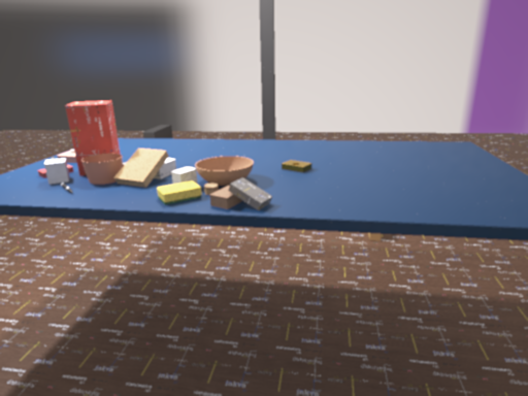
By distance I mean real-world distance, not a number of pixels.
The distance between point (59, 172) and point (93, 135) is 15 cm.
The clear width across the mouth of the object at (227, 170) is 16 cm.
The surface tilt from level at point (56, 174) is 90°.
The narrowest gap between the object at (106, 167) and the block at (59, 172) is 5 cm.
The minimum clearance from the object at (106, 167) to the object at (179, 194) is 22 cm.
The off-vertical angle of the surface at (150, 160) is 62°.
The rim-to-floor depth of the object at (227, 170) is 5 cm.
